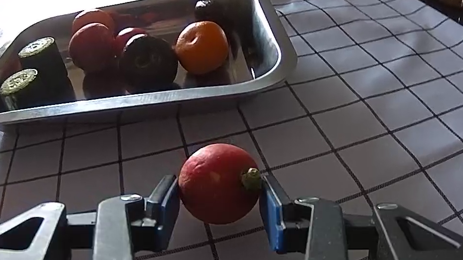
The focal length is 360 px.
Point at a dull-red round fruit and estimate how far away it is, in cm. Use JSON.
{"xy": [219, 182], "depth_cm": 12.7}
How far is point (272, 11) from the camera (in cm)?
28.8
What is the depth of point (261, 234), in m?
0.163
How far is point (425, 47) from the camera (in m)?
0.283
